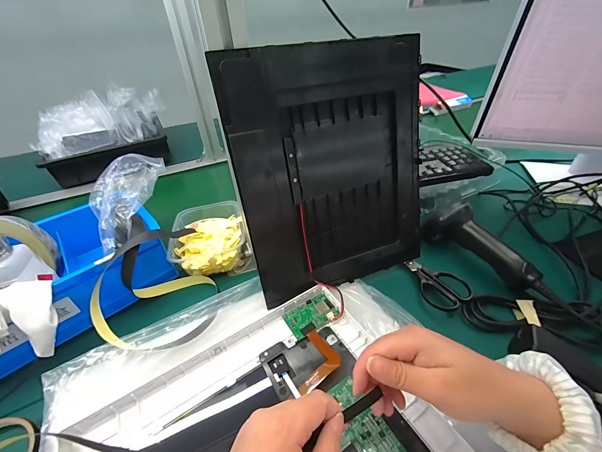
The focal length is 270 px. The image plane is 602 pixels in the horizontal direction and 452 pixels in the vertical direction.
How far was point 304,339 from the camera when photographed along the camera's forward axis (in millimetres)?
325

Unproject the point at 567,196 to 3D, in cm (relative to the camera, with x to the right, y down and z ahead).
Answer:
(53.5, -5.9, 54.7)

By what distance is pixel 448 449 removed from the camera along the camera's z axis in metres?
0.244

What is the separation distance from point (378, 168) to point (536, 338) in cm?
23.0

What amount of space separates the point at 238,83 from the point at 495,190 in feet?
1.946

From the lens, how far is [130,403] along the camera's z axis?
28.0 cm

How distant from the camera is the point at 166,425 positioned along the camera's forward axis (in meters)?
0.266

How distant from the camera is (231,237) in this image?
44.6cm

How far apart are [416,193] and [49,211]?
820 mm

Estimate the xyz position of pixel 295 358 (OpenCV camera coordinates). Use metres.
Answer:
(-0.006, 0.149, 0.307)

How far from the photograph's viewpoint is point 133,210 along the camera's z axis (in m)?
0.396

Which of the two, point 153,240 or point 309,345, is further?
point 153,240

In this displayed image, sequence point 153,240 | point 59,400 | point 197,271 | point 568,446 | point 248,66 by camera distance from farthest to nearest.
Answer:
point 197,271, point 153,240, point 59,400, point 248,66, point 568,446

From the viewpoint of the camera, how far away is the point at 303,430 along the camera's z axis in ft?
0.554

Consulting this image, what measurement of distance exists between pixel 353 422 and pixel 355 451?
2.1cm

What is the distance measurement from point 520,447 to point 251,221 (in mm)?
294

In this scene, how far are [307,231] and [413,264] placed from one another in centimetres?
18.7

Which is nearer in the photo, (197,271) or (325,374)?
(325,374)

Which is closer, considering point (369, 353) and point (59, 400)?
point (369, 353)

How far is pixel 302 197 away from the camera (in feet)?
1.067

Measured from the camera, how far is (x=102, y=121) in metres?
0.739

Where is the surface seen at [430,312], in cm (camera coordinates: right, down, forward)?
(17.4, 11.6, 36.5)

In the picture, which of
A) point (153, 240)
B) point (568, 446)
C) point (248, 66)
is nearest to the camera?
point (568, 446)
